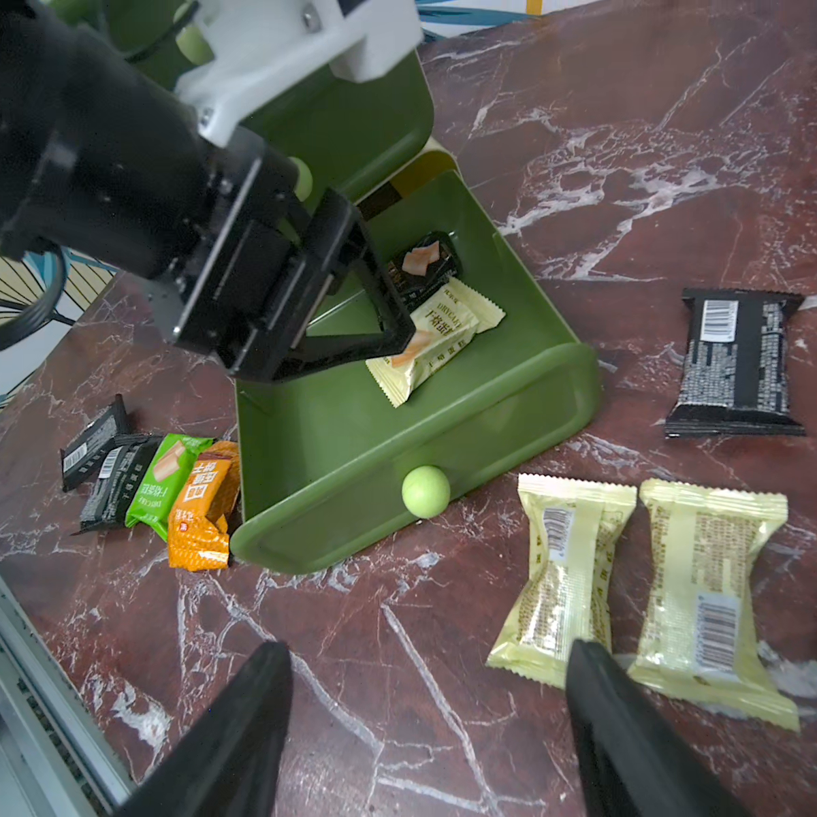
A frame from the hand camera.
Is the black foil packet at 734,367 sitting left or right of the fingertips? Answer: right
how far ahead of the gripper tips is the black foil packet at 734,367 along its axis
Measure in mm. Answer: 144 mm
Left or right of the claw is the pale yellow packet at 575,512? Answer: right
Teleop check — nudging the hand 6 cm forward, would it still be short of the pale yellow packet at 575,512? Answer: yes
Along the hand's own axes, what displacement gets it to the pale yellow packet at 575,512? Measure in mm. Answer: right 67 mm, then down 49 mm, then forward 106 mm
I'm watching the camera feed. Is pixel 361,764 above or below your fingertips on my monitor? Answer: below
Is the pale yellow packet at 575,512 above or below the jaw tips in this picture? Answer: above
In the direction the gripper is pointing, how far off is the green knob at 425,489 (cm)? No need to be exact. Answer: 12 cm
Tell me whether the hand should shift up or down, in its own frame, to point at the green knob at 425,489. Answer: down
